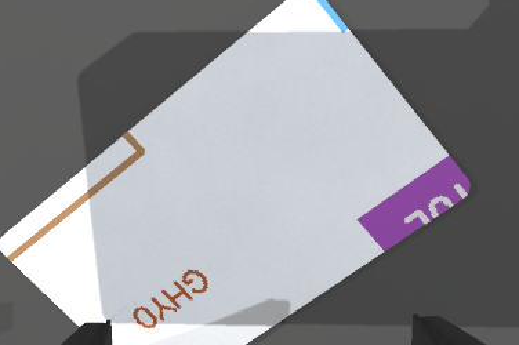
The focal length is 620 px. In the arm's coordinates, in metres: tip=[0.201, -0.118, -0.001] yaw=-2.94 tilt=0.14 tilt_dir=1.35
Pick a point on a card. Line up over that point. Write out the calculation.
Card: pixel (238, 198)
Spot straight below the gripper: (256, 256)
Offset right in the picture ≈ -0.004 m
Offset up in the picture ≈ 0.014 m
Picture right, in the arm's axes = (cos(yaw), sin(yaw)) = (cos(-2.94), sin(-2.94)) = (-0.980, -0.200)
Picture up, in the arm's axes = (-sin(yaw), cos(yaw)) = (0.200, -0.980)
Move = offset right · picture right + offset up · picture up = -0.004 · (-0.980, -0.200) + 0.014 · (0.200, -0.980) = (0.007, -0.013) m
New position = tip + move = (0.201, -0.118) + (0.007, -0.013) = (0.208, -0.131) m
Length of the move = √(0.007² + (-0.013)²) = 0.015 m
Already lined up (within 0.02 m)? 0.015 < 0.02, so yes
